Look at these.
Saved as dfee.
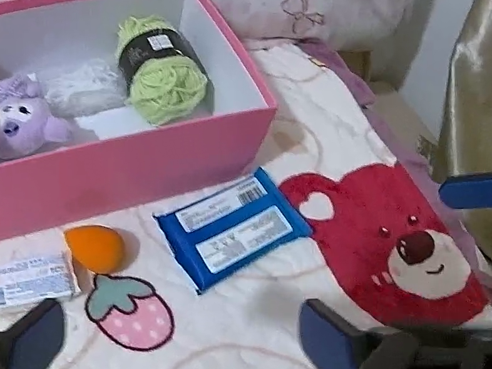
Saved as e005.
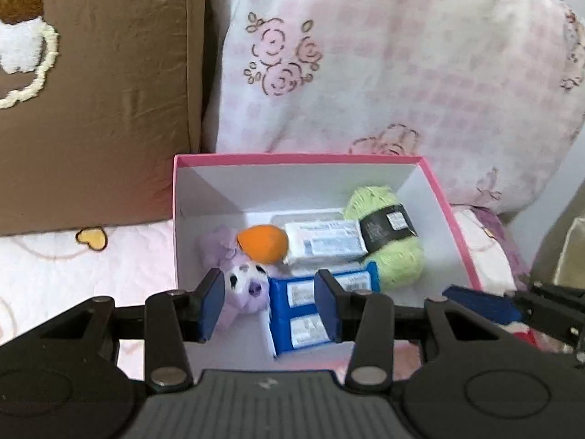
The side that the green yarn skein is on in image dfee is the left.
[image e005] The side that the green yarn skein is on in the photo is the right.
